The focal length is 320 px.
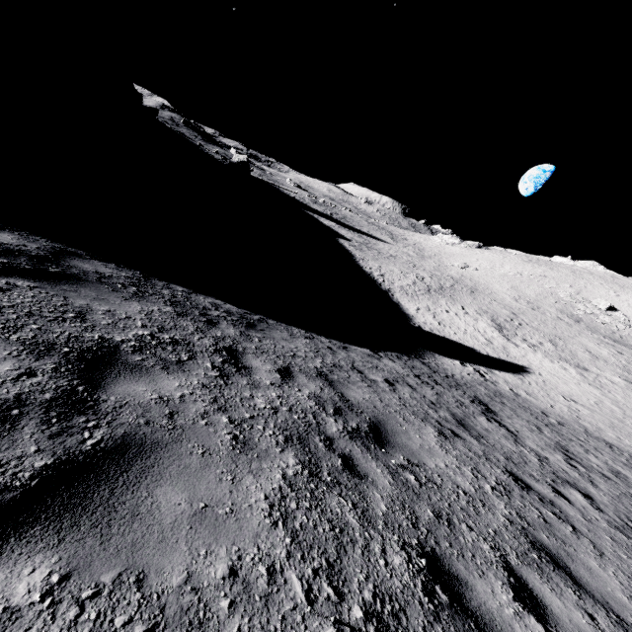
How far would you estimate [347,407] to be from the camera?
18.5 ft

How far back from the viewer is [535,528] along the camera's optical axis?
4363 mm

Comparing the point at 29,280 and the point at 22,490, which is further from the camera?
the point at 29,280

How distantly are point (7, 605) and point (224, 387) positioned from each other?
112 inches

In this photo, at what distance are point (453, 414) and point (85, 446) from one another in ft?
28.3

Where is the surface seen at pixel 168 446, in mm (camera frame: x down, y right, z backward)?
(1139, -1286, -2752)

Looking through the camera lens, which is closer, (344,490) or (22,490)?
(22,490)

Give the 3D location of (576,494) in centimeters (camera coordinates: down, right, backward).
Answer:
(366, 535, -650)

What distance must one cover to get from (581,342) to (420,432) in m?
37.2

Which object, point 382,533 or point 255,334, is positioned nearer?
point 382,533

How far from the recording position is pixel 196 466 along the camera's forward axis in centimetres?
269

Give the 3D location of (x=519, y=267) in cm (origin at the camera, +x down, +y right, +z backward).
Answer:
(-961, 4007, -6209)

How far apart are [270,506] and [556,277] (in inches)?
2765

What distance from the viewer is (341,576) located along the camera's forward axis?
235 cm

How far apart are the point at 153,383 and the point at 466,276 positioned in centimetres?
6000

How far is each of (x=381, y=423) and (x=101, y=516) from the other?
4.55m

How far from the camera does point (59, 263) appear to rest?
18.4 feet

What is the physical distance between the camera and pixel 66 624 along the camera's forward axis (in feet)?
4.73

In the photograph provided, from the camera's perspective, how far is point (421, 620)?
7.57 feet

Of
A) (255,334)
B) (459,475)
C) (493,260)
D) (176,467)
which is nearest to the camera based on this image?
(176,467)

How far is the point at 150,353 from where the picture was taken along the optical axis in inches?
163

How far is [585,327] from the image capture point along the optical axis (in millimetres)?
40906

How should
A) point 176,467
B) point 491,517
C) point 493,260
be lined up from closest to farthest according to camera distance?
point 176,467 → point 491,517 → point 493,260
